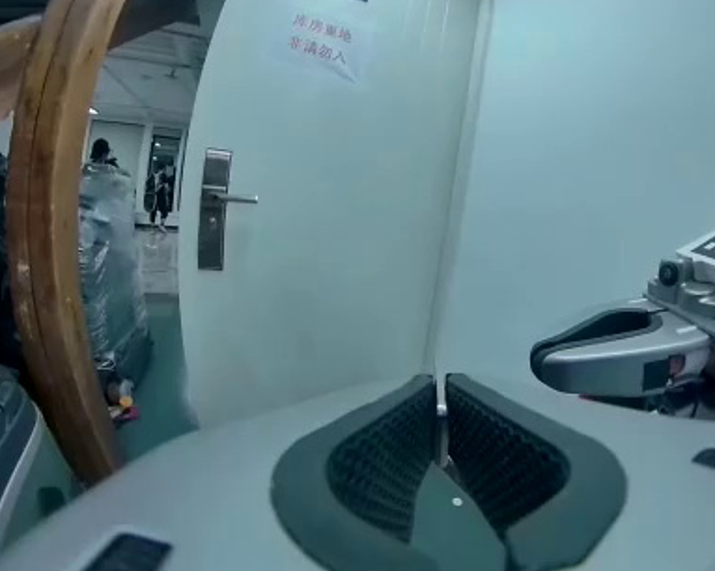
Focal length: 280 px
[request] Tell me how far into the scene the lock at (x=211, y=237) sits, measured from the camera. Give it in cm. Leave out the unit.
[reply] 79.9
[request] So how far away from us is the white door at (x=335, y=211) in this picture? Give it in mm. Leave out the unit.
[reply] 888
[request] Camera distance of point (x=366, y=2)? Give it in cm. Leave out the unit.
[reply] 66.1
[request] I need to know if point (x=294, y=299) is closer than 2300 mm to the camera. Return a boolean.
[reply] true
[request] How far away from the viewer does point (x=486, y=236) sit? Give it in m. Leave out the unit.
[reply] 0.861
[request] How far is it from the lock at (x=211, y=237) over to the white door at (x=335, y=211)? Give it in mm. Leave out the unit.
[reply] 370
